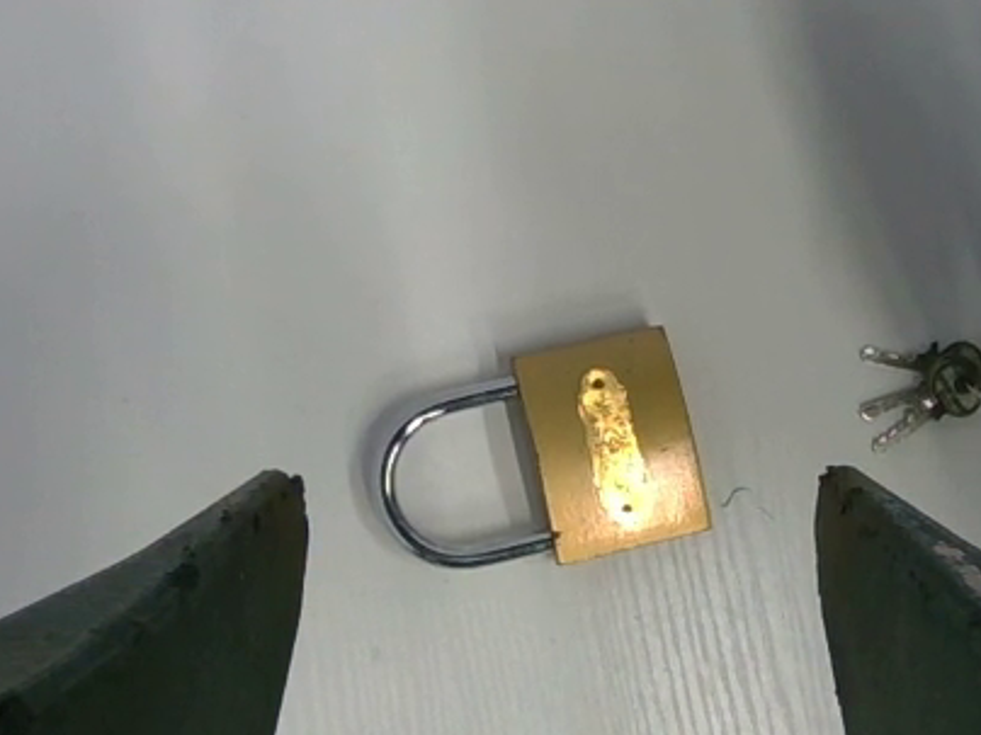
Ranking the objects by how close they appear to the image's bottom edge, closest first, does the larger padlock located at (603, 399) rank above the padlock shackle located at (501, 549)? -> No
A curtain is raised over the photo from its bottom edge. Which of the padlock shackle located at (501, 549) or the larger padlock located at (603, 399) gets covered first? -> The padlock shackle
